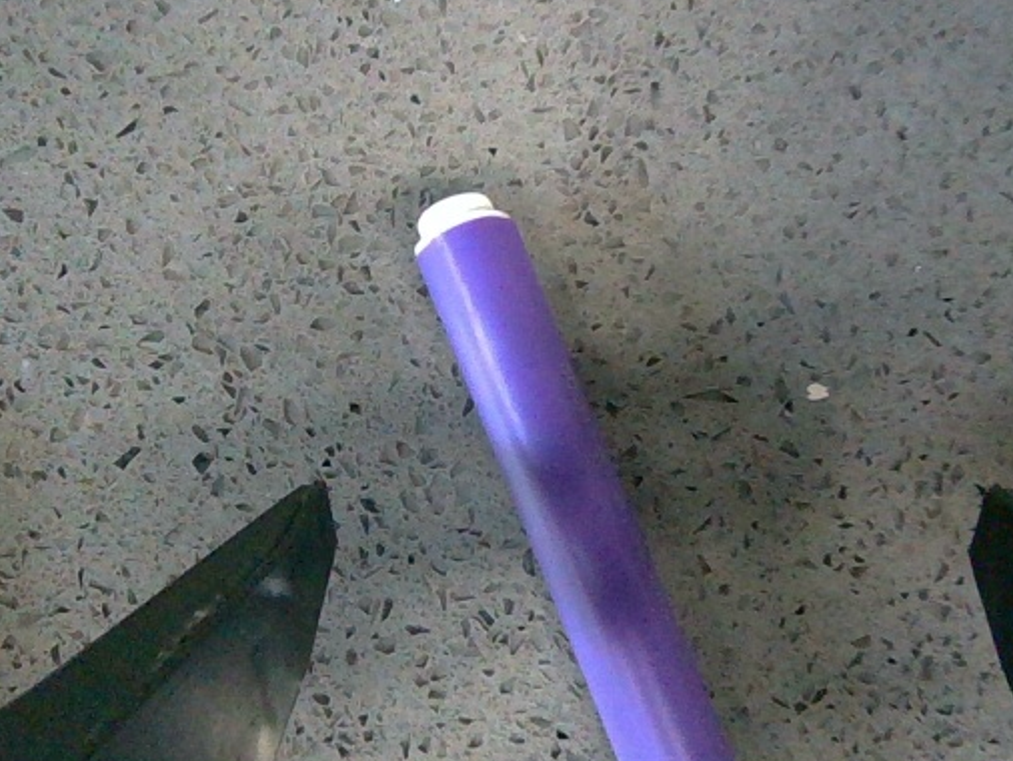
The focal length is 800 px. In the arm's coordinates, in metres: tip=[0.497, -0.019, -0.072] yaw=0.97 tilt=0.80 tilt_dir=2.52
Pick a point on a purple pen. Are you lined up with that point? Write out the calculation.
Purple pen: at (629, 643)
Where the gripper would land if it went straight down: (634, 523)
Error right in the image ≈ -0.001 m
Error up in the image ≈ -0.016 m
Image right, in the arm's axes = (cos(yaw), sin(yaw)) = (cos(0.97), sin(0.97)) = (0.565, 0.825)
Image up, in the arm's axes = (-sin(yaw), cos(yaw)) = (-0.825, 0.565)
Move = error right × image right + error up × image up = -0.001 × (0.565, 0.825) + (-0.016) × (-0.825, 0.565) = (0.013, -0.010) m
Target = tip + move = (0.497, -0.019) + (0.013, -0.010) = (0.510, -0.029) m
Length of the move = √(0.013² + (-0.010)²) = 0.016 m
Lined up (within 0.02 m)? 0.016 < 0.02, so yes
